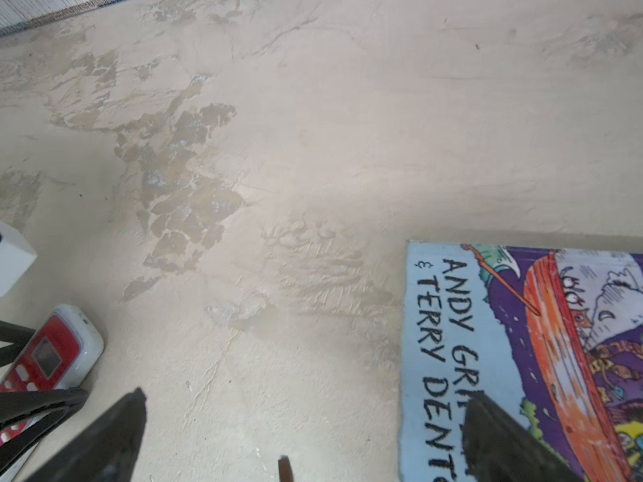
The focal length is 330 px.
Give the straight-line distance between the picture book at (599, 346) and the tool tip. Use a full sentence. The straight-line distance between the gripper tips and the picture book at (599, 346) is 138 millimeters.
